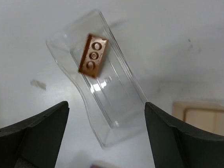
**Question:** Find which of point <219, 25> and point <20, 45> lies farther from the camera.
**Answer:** point <20, 45>

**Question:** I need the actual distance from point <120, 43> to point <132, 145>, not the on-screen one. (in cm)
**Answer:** 16.7 centimetres

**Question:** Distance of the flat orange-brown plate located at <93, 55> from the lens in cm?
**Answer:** 23.9 centimetres

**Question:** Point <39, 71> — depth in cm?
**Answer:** 26.4 centimetres

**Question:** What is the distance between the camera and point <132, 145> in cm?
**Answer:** 25.3 centimetres

